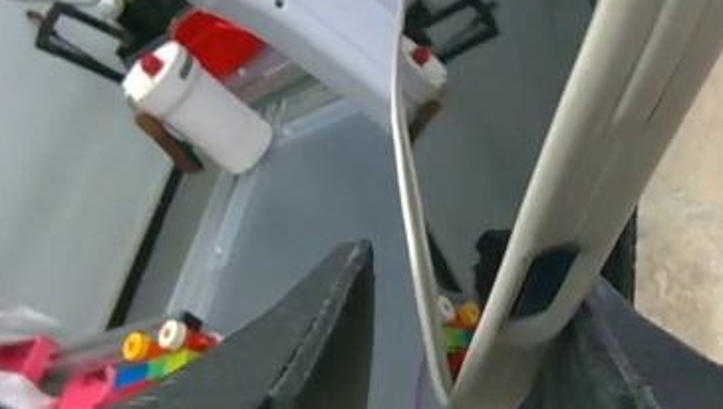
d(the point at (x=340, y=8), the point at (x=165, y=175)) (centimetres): 283.3
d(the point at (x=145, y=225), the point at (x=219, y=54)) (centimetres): 185.8
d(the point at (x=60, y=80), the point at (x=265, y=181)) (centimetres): 219.5
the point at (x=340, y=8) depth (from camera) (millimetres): 497
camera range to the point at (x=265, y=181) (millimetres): 1033
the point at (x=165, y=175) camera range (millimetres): 3245
